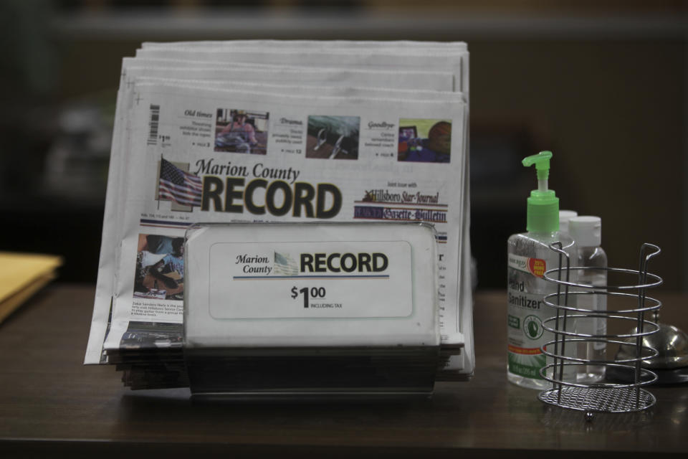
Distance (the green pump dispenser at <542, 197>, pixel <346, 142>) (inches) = 6.3
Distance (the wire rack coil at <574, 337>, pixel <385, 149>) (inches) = 8.1
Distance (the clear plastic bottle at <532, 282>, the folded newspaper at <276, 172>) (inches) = 8.5
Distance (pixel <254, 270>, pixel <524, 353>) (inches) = 8.8
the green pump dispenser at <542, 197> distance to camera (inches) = 33.8
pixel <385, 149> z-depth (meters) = 0.896
